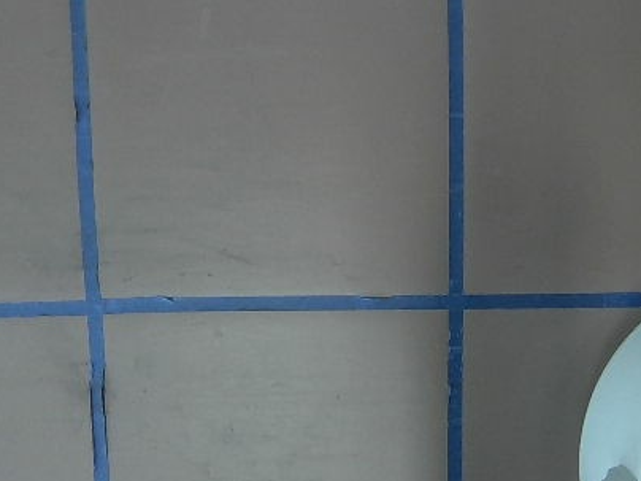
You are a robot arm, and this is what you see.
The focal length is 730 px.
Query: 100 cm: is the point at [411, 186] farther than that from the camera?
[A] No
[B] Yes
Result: [A] No
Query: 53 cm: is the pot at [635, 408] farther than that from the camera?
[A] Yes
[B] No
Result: [B] No
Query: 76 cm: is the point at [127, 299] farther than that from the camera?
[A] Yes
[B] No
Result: [B] No
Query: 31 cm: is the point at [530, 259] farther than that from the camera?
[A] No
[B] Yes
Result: [B] Yes
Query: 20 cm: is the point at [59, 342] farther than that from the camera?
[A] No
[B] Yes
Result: [B] Yes
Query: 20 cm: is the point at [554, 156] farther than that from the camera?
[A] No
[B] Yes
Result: [B] Yes
